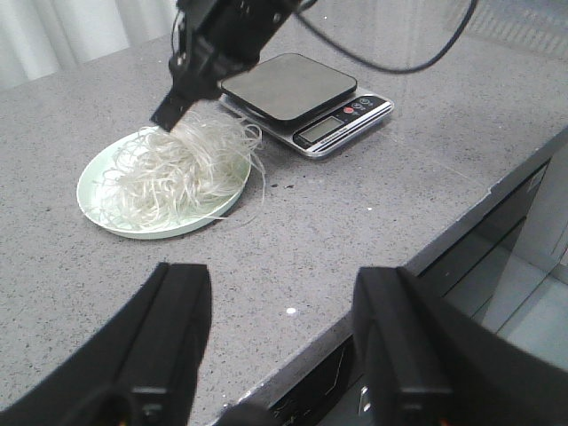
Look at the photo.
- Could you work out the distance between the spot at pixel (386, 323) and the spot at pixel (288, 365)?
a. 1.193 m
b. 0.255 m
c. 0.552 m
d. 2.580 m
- b
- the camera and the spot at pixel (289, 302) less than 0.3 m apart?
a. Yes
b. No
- b
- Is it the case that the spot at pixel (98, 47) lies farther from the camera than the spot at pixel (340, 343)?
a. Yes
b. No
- a
